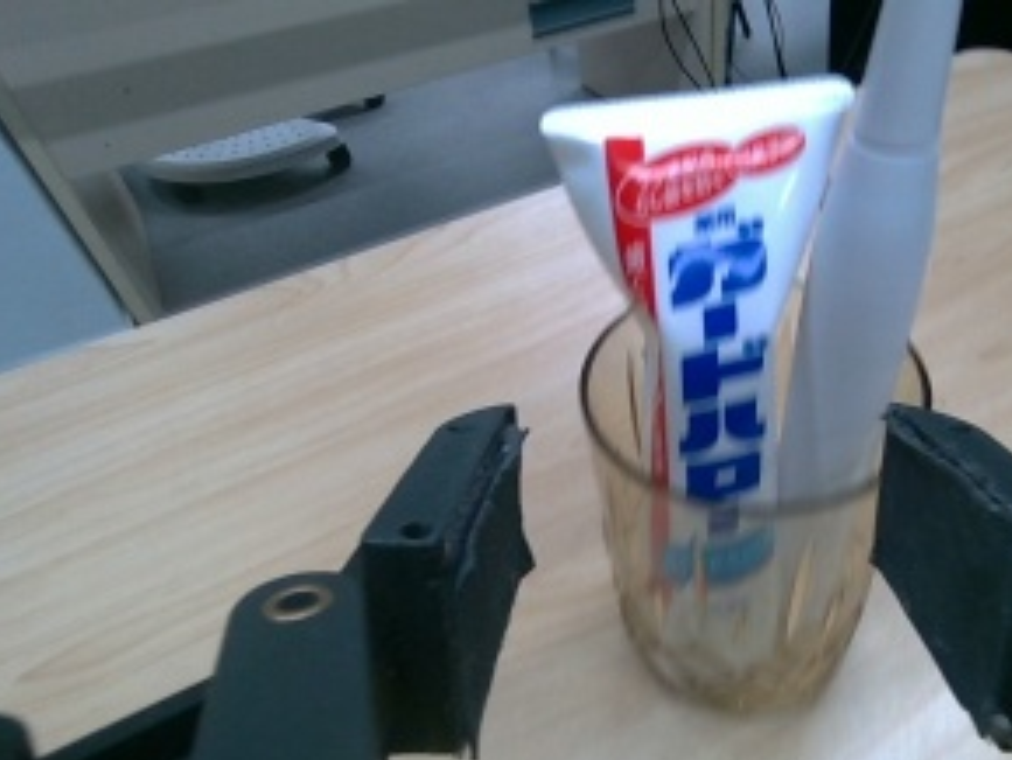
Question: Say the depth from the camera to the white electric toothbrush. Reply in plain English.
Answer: The white electric toothbrush lies at roughly 0.139 meters from the camera.

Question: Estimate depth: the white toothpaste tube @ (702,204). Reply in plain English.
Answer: The camera is separated from the white toothpaste tube @ (702,204) by 0.143 meters.

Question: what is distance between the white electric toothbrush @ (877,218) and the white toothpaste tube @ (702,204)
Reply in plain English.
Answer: The vector from the white electric toothbrush @ (877,218) to the white toothpaste tube @ (702,204) has a length of 0.032 meters.

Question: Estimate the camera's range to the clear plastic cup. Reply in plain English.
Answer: The camera sees the clear plastic cup at a depth of 0.186 meters.

